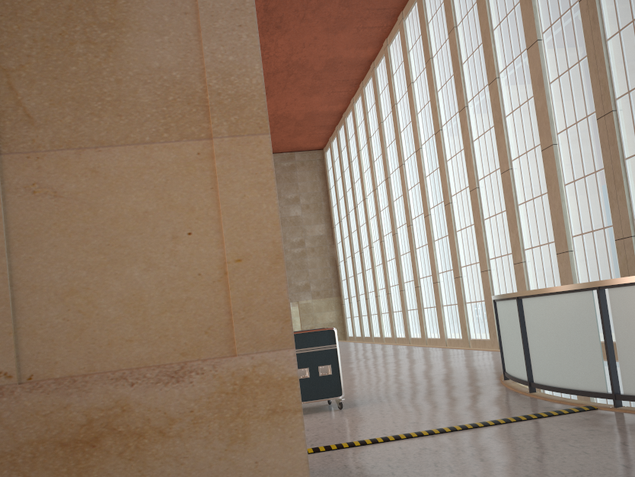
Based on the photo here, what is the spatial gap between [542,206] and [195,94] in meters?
18.9

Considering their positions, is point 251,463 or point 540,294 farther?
point 540,294

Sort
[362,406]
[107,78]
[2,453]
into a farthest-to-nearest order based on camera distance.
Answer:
[362,406] > [107,78] > [2,453]

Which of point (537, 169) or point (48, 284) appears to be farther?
point (537, 169)

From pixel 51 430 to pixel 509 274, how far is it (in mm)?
22627

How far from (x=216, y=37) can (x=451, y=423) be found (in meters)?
6.16

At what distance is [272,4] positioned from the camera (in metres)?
33.8

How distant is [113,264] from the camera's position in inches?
244

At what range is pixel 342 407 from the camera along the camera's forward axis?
12374 mm

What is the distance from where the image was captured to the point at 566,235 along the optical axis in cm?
2154

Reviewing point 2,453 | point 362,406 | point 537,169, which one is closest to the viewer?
point 2,453

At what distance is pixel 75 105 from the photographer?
6.35 meters

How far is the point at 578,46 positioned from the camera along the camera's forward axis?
2029cm

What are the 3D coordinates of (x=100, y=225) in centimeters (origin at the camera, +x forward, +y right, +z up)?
(623, -199, 11)

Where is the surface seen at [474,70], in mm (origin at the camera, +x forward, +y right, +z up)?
(27863, 6436, 6851)

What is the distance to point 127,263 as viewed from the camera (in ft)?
20.4

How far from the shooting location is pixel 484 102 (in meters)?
27.2

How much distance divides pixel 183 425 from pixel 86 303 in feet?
4.63

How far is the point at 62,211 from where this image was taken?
620cm

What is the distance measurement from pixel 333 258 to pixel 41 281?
55556mm

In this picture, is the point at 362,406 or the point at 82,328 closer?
the point at 82,328

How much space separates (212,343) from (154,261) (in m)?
0.92

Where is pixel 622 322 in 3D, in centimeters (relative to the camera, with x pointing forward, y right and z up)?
(888, 407, -112)
